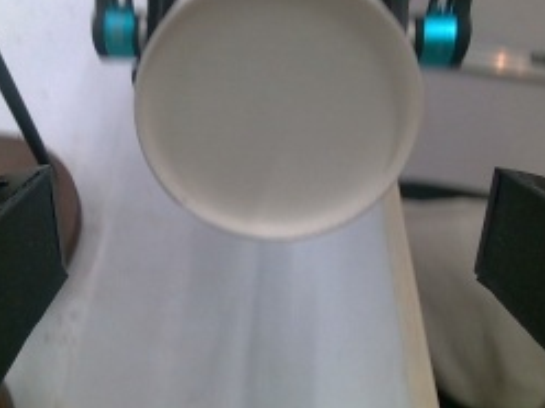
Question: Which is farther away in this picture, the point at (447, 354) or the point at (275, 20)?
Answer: The point at (447, 354)

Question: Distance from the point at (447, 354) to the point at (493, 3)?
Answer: Approximately 1518 millimeters

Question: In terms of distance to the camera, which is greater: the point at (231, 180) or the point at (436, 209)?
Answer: The point at (436, 209)

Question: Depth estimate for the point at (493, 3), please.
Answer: Approximately 1568 millimeters

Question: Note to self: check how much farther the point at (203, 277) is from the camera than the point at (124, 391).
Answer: Approximately 31 millimeters

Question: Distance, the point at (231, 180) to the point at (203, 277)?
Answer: Approximately 132 millimeters

